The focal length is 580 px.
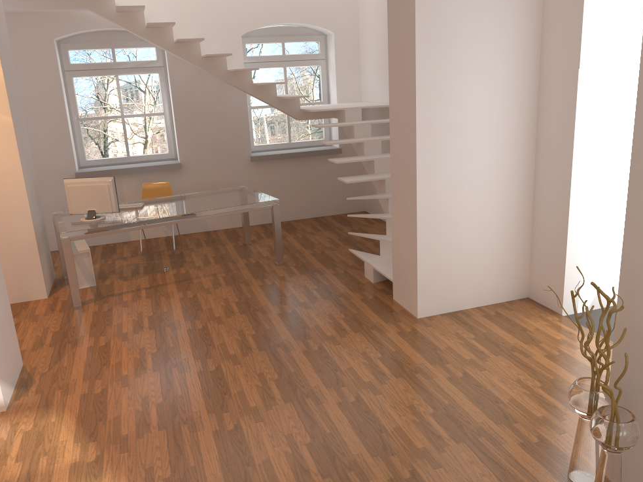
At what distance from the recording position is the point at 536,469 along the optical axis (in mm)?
3037

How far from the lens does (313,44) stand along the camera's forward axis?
10.1m

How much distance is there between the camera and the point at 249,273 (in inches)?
250

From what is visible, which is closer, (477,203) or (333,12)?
(477,203)

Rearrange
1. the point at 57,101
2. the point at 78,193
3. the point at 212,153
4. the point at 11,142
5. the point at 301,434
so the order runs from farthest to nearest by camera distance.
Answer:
the point at 212,153
the point at 57,101
the point at 78,193
the point at 11,142
the point at 301,434

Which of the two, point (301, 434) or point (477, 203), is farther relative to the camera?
point (477, 203)

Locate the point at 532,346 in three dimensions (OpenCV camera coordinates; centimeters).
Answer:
(159, 80, 435)

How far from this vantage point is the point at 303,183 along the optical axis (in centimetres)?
849

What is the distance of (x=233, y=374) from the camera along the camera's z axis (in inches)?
165

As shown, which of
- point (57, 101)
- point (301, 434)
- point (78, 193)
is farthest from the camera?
point (57, 101)

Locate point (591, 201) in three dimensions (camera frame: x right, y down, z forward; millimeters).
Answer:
(2179, -317, 4662)

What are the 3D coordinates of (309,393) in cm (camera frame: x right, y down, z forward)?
(-8, 102, 389)

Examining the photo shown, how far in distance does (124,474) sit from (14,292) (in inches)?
134

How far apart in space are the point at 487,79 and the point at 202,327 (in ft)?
10.3

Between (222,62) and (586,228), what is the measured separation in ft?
15.1

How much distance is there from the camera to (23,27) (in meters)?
6.94

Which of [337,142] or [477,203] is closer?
[477,203]

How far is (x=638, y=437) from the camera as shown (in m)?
2.49

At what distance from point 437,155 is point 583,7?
4.82 feet

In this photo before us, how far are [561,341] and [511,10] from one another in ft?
8.49

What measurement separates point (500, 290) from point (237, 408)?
2.64m

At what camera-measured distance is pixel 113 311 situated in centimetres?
549

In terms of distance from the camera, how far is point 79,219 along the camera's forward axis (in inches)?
235
